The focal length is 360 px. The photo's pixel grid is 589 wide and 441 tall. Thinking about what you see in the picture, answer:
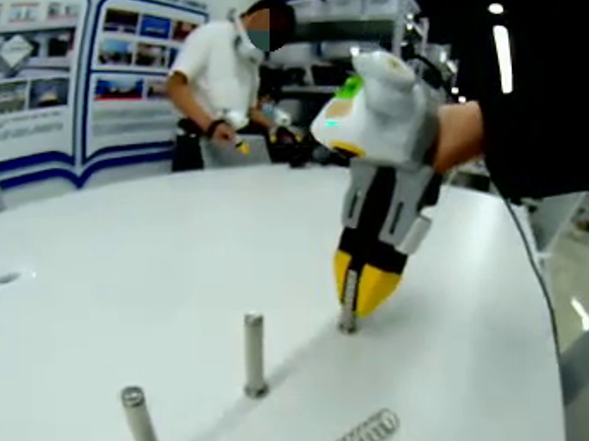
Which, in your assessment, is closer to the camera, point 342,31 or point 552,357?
point 552,357

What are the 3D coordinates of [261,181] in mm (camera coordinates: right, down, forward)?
(-104, -127, 1155)

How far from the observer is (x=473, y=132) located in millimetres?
255

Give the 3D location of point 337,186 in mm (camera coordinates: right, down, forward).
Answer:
(130, -107, 1118)

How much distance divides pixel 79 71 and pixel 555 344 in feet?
7.957

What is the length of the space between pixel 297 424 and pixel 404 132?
0.200 meters

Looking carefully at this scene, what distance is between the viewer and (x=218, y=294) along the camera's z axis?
0.362m

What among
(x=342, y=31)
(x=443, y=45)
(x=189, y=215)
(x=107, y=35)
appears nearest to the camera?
(x=189, y=215)

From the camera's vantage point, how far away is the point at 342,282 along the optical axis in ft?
0.993

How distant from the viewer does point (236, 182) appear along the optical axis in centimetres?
107.8

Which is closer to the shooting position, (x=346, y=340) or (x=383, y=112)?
(x=383, y=112)

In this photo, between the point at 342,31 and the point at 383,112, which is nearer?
the point at 383,112

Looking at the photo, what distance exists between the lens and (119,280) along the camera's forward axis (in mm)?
384

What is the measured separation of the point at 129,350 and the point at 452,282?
0.376 meters

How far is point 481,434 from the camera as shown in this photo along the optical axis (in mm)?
178

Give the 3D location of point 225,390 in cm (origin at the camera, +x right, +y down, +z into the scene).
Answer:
(-4.9, 11.1, 22.2)

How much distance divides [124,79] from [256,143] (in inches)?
48.32

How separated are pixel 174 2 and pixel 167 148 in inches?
43.12

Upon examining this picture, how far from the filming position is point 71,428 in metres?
0.170

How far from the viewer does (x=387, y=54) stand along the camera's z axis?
0.724 ft

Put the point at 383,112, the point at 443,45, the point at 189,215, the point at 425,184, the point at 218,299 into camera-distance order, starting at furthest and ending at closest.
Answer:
the point at 443,45 → the point at 189,215 → the point at 218,299 → the point at 425,184 → the point at 383,112

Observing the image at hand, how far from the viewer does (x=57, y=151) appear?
1.821m

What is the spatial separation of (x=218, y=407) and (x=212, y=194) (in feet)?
2.390
